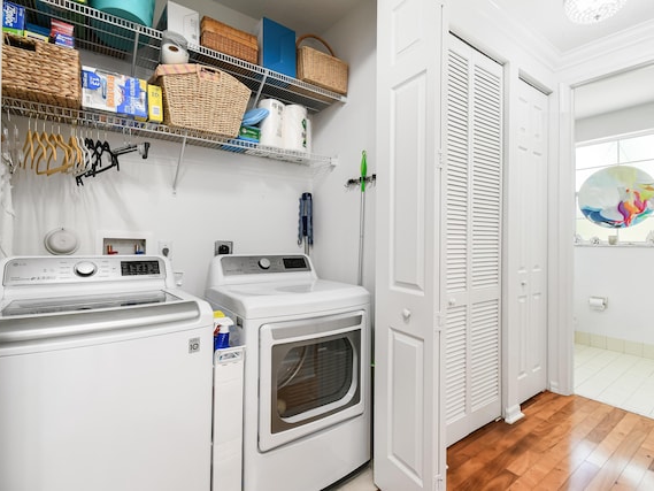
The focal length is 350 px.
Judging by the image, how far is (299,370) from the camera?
1.54 metres

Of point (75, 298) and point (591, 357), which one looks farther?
point (591, 357)

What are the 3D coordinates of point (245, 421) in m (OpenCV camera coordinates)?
(-0.32, 0.69, 1.37)

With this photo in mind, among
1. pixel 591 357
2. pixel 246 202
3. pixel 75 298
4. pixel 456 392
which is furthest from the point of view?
pixel 591 357

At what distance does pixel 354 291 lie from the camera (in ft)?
5.62

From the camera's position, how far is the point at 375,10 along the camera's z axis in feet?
6.75

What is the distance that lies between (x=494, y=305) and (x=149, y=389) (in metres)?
1.90

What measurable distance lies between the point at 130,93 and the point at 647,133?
4.56 m

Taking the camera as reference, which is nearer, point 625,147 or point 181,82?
point 181,82

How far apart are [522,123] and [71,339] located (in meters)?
2.66

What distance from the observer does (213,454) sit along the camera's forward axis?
1294mm

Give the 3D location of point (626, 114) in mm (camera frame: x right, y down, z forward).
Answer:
(3137, -1370, 3567)

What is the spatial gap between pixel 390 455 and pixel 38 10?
2.45m

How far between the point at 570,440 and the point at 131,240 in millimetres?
2685

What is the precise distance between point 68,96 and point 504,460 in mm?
2589

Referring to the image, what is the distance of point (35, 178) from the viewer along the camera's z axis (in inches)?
64.0

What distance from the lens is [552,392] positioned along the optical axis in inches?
101

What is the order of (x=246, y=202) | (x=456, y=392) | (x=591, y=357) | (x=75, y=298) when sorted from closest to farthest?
(x=75, y=298)
(x=456, y=392)
(x=246, y=202)
(x=591, y=357)

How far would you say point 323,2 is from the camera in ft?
6.94

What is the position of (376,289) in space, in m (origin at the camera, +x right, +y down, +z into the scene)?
(0.23, 0.21, 1.63)

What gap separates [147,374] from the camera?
1.13 metres

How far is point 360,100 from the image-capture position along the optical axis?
7.00ft
